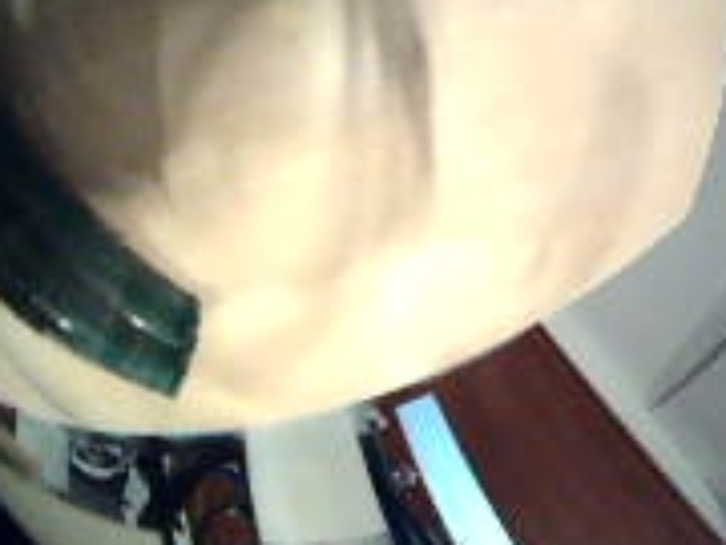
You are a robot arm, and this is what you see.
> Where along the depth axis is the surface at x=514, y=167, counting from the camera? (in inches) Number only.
3.8
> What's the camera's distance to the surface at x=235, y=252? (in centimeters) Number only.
9.8
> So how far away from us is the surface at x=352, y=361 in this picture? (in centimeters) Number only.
15.9
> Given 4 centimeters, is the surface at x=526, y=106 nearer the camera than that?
no
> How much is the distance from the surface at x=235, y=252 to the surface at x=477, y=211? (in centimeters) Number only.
8.5
